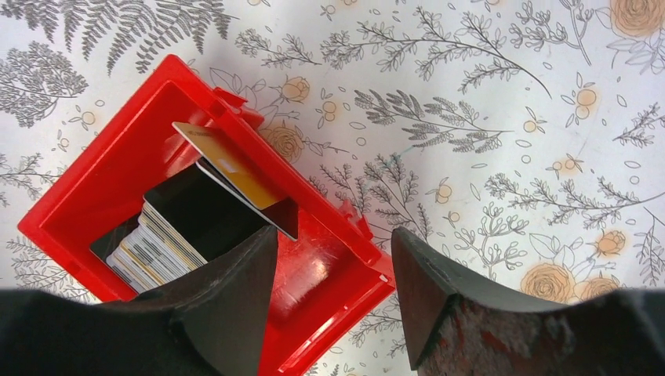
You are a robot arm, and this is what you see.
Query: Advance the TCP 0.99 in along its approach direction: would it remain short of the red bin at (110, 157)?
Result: yes
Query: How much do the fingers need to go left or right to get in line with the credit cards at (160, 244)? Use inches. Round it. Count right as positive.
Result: -4
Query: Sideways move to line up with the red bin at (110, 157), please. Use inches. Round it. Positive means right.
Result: -4
